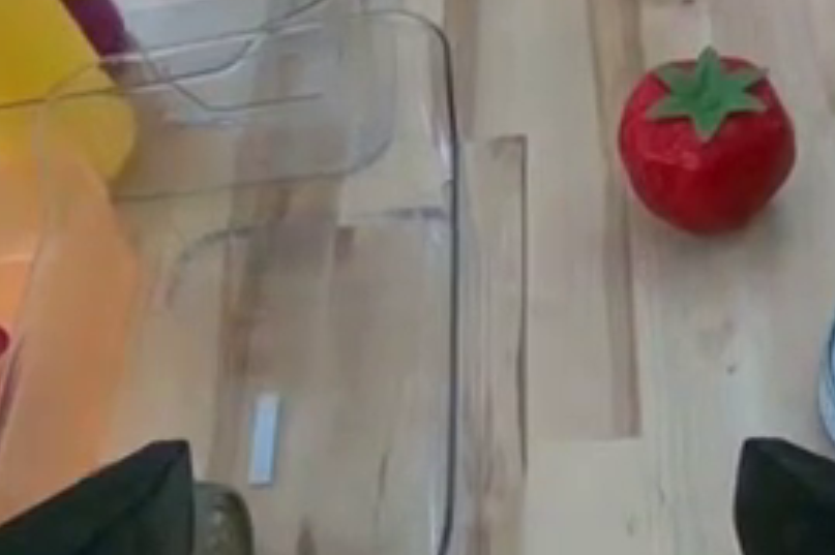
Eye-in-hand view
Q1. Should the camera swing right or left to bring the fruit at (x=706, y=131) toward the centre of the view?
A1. Right

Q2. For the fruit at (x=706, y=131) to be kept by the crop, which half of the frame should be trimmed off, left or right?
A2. Left

